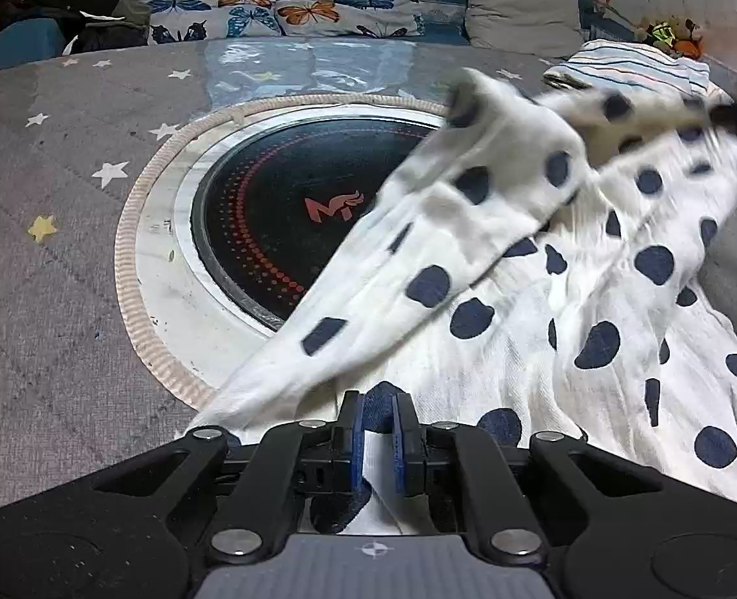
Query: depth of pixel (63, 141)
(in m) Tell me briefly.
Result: From the lens, pixel (63, 141) is about 0.282 m away.
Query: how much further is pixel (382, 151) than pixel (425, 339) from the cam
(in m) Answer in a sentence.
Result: Along the optical axis, pixel (382, 151) is offset behind pixel (425, 339) by 0.131 m.
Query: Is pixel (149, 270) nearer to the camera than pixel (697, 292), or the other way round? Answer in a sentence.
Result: In this photo, of pixel (697, 292) and pixel (149, 270), the one closer to the camera is pixel (149, 270).
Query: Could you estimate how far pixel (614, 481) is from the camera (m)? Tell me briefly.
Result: The image puts pixel (614, 481) at a depth of 0.076 m.
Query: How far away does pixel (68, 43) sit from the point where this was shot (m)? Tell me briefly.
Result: The image puts pixel (68, 43) at a depth of 1.073 m.
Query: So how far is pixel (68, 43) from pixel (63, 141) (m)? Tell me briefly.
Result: Between pixel (68, 43) and pixel (63, 141), the distance is 1.221 m.
